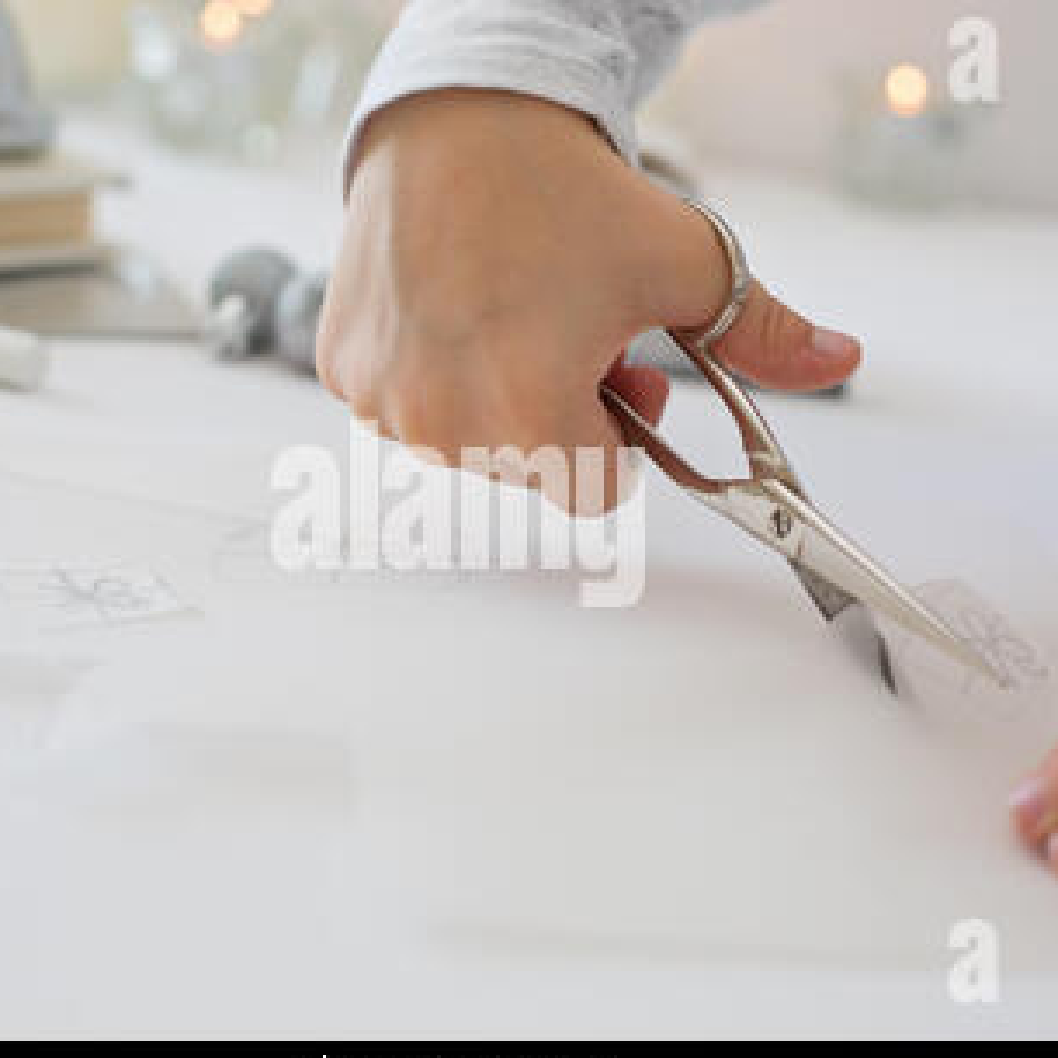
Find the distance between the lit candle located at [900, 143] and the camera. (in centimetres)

92.2 centimetres

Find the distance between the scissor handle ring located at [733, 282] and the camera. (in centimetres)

48.8 centimetres

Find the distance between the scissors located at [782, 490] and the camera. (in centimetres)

48.5 centimetres

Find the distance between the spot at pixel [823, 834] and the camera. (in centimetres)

42.3 centimetres

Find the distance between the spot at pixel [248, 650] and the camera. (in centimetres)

45.6 centimetres

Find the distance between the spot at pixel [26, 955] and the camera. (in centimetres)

38.3 centimetres

